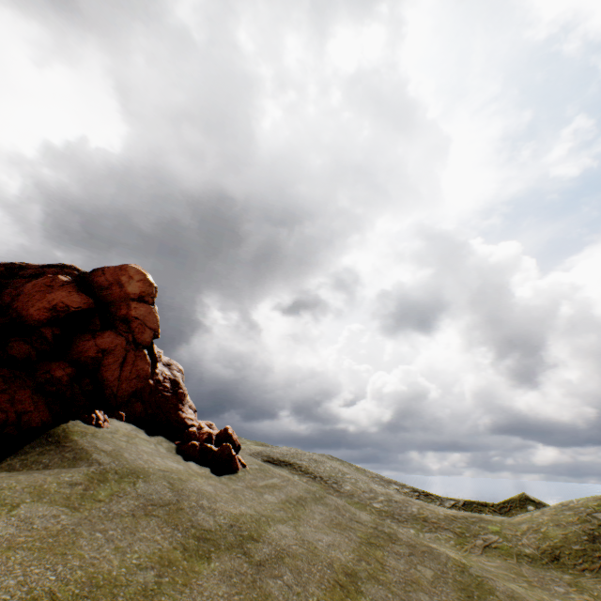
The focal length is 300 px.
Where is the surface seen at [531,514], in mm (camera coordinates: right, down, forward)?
(21373, 19806, 27859)

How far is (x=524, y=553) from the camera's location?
22.0 m

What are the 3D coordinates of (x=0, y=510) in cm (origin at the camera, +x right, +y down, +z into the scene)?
(-621, 434, 622)

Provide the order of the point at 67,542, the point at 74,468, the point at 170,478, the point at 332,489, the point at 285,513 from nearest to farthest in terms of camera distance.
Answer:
the point at 67,542
the point at 74,468
the point at 170,478
the point at 285,513
the point at 332,489

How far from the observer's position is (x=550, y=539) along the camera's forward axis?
74.6ft

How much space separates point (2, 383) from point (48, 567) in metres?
7.92

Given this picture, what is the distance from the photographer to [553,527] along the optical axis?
23922 millimetres

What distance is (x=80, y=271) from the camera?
1661 cm

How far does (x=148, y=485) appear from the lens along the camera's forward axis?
9.08 metres

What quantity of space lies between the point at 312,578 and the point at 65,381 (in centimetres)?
1163

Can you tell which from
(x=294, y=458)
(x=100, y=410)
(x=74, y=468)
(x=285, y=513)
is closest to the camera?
(x=74, y=468)

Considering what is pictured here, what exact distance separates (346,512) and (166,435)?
30.3 ft

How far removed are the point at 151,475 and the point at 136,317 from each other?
855cm

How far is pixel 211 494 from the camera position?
10148 mm

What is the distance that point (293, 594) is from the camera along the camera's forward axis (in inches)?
285

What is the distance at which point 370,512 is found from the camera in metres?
26.6

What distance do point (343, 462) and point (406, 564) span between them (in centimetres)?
4827

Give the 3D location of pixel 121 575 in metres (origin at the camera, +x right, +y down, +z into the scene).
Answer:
(-3.49, 5.36, 5.86)

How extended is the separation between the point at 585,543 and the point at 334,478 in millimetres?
20707

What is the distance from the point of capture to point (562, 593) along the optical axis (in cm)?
1730

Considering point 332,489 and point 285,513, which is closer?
point 285,513

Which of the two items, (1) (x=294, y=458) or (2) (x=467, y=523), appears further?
(1) (x=294, y=458)

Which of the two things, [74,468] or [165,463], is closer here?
[74,468]
